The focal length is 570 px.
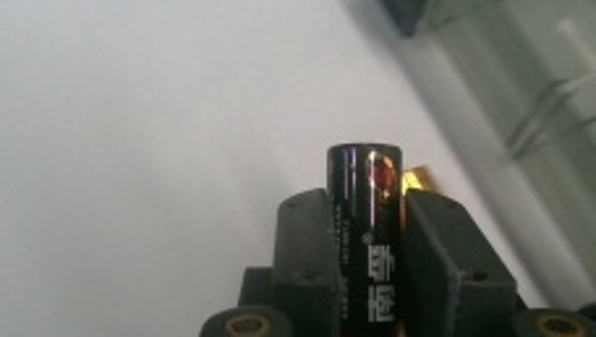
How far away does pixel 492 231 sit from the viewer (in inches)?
6.26

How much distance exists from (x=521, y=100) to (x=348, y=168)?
0.059m

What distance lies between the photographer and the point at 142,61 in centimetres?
18.6

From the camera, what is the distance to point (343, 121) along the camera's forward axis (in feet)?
0.570

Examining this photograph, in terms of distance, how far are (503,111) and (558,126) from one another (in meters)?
0.026

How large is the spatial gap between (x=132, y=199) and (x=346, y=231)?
89 millimetres

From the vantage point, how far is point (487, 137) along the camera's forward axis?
0.168 meters

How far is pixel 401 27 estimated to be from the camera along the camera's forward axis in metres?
0.170

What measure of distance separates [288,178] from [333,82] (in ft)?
0.111

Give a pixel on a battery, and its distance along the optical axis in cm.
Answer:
(367, 280), 10.0 cm

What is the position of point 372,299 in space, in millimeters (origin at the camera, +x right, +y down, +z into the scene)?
(13, 23, 99)

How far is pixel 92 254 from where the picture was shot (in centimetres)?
16.5

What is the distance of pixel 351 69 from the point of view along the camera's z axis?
179mm

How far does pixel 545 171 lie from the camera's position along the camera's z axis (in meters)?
0.144

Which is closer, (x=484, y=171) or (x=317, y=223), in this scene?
(x=317, y=223)

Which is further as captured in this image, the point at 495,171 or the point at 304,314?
the point at 495,171

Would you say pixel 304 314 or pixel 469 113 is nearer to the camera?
pixel 304 314

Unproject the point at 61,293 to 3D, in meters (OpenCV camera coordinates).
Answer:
(-0.068, 0.036, 0.162)
